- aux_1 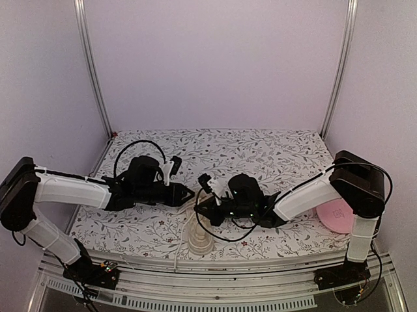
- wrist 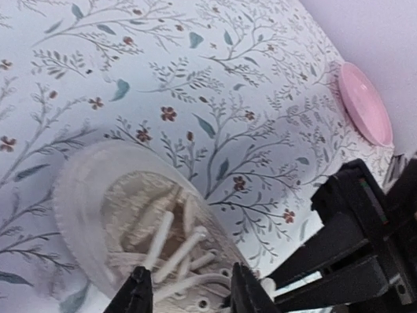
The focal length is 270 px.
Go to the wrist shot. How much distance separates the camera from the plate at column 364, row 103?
51.8 cm.

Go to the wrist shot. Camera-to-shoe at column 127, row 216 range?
14.8 cm.

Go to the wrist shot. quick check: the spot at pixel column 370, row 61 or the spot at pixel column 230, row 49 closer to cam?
The spot at pixel column 230, row 49.

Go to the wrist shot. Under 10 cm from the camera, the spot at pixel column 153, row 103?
Nope.

